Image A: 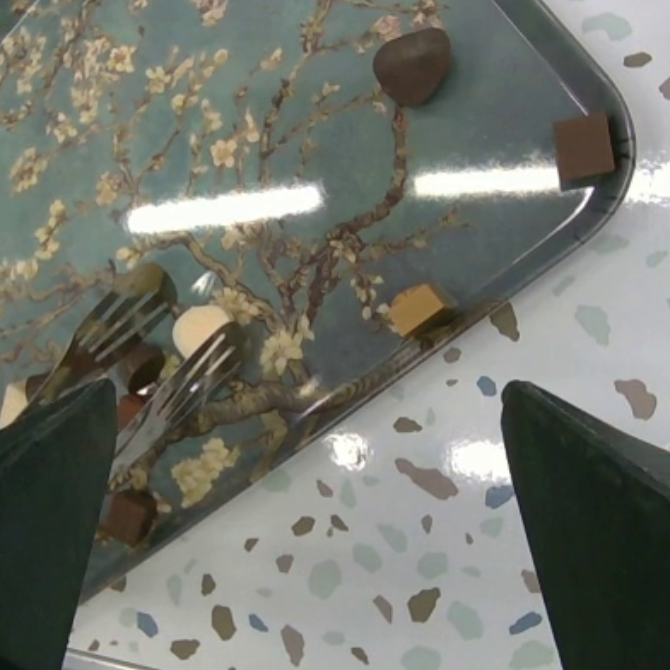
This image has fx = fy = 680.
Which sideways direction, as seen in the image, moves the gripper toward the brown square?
Right.
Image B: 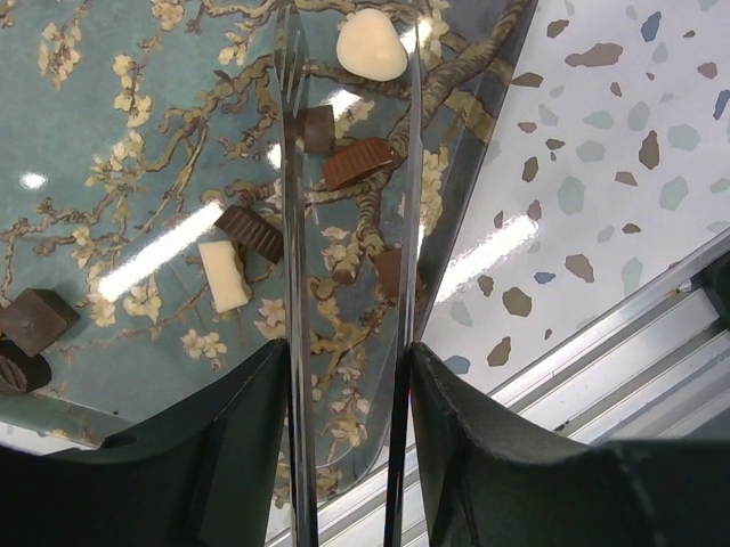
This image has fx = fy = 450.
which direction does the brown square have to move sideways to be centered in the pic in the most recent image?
Right.
